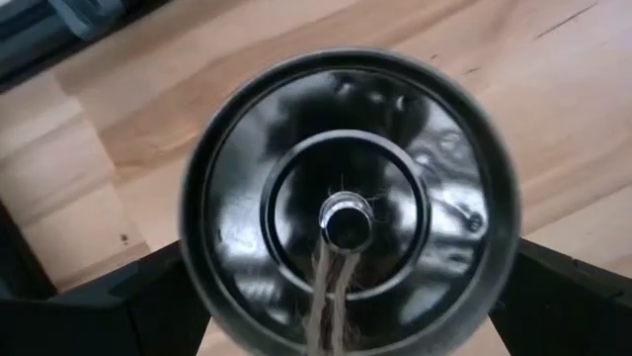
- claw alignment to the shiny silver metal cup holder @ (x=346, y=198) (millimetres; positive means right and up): [-4, +27]
